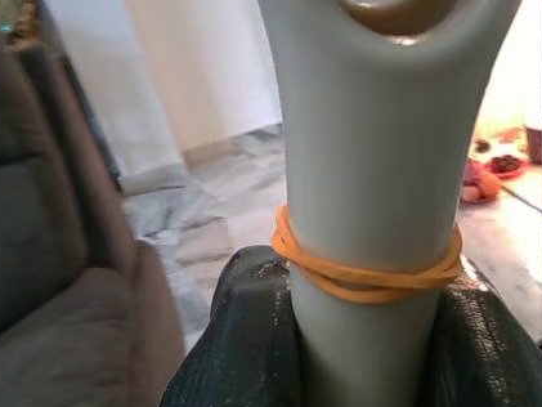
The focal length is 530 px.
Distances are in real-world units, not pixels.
the point at (318, 251) / the point at (75, 229) distance ... 870 mm
distance from the point at (22, 155) to the point at (124, 236) ... 209 mm
depth reading for the point at (81, 165) ... 915 mm
closer one (the point at (22, 155), the point at (429, 332)) ... the point at (429, 332)
farthest of the point at (318, 251) and the point at (124, 236) ... the point at (124, 236)
the point at (75, 229) observed depth ... 872 mm
camera-to-point at (83, 258) distance ... 865 mm
